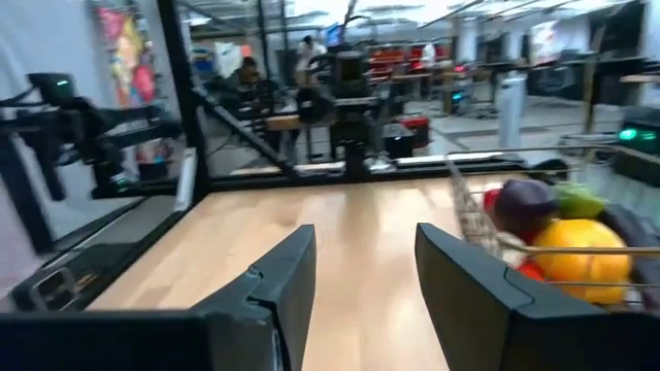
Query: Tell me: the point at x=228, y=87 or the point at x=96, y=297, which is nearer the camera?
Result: The point at x=96, y=297.
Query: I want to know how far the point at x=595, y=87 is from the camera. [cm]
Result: 330.9 cm.
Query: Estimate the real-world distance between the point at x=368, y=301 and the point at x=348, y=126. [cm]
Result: 36.0 cm.
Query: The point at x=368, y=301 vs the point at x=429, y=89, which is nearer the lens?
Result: The point at x=368, y=301.
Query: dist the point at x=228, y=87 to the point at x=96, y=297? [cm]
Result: 183.9 cm.
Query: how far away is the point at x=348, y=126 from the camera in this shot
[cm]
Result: 63.8 cm.
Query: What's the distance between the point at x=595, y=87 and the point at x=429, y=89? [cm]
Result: 184.8 cm.
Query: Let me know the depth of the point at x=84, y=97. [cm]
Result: 71.3 cm.
